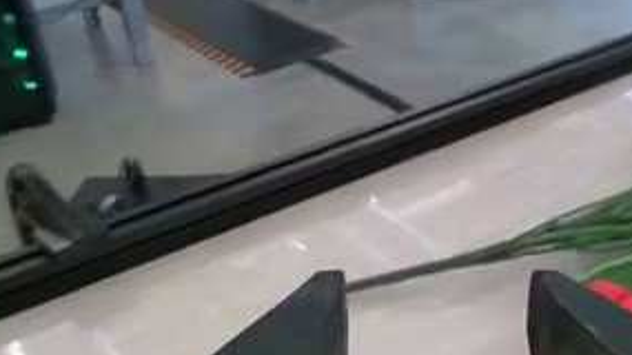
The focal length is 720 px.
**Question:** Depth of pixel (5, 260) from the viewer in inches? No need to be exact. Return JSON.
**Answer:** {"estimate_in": 13}

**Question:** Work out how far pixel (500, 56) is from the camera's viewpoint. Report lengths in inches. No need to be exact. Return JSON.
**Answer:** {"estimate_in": 93}

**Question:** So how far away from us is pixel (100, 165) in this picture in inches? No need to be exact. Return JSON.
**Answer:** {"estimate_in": 88}

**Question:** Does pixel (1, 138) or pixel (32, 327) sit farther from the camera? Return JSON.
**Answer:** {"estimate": "pixel (1, 138)"}

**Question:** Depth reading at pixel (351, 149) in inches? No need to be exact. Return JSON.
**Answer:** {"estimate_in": 16}

